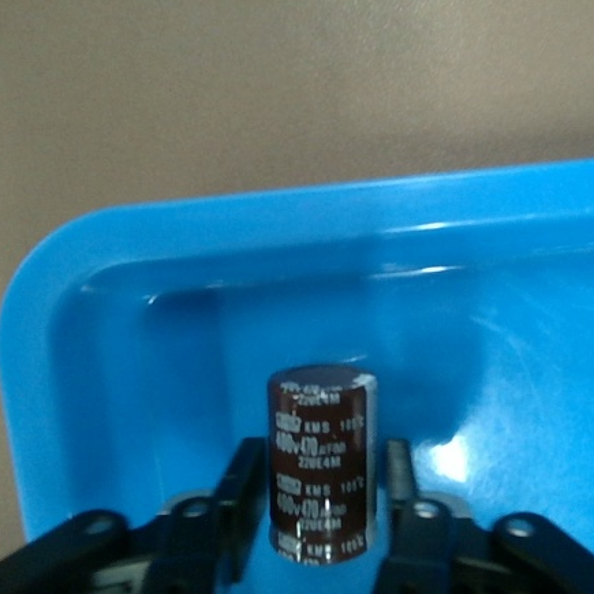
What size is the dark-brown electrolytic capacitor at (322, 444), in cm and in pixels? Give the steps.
Real size ≈ 4.9 cm
Endpoints: (322, 365), (322, 564)
Size in pixels = 564 - 365 = 199 px
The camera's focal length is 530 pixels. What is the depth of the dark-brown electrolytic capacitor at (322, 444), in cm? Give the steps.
Distance = focal length · real size / size in pixels = 530 · 4.9 / 199 = 13.1 cm
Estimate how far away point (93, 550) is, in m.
0.103
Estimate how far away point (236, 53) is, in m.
0.152
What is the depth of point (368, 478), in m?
0.135
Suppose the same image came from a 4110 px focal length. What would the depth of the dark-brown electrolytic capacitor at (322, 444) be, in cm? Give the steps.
Distance = focal length · real size / size in pixels = 4110 · 4.9 / 199 = 101.2 cm
